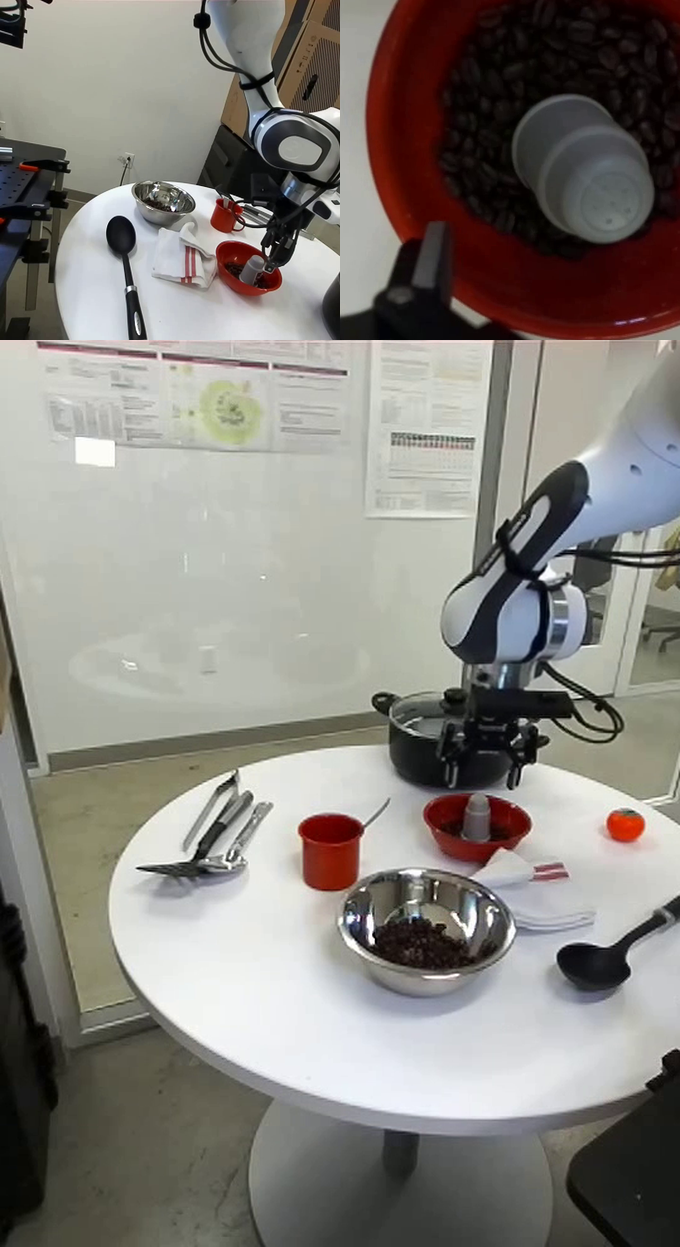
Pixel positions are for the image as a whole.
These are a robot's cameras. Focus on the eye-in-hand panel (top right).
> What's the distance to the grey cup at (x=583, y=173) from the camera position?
16.9 centimetres.
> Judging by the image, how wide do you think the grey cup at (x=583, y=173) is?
3.9 centimetres.
